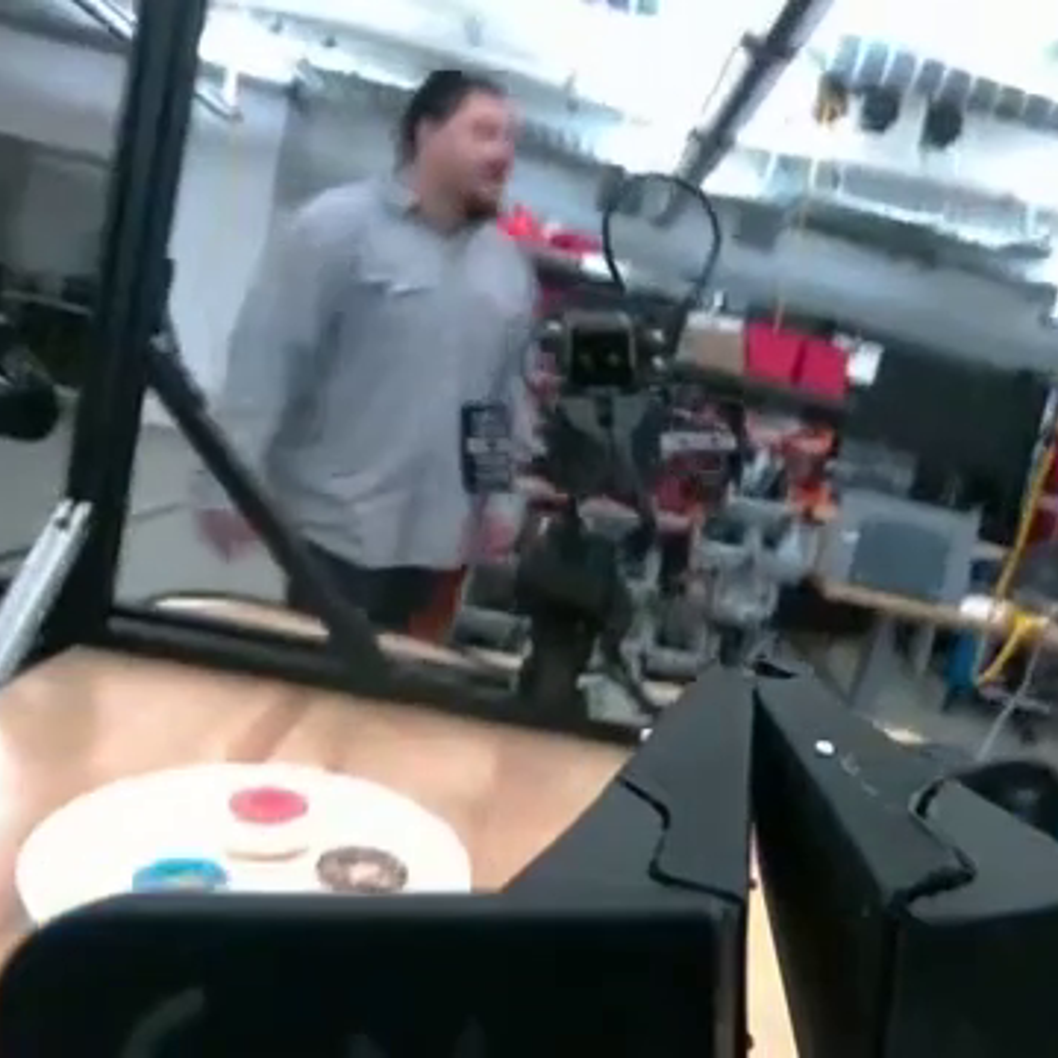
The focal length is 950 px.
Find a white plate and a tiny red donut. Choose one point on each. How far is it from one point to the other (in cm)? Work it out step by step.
White plate: pixel (157, 818), depth ≈ 46.5 cm
Tiny red donut: pixel (268, 806), depth ≈ 50.3 cm
Offset across the image ≈ 4.0 cm
Depth offset = 50.3 - 46.5 = 3.8 cm
Distance = sqrt(offset across the image^2 + depth offset^2) = sqrt(4.0^2 + 3.8^2) = 5.5 cm
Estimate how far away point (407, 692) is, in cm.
73.0
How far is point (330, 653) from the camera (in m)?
0.754
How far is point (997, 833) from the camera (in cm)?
6.4
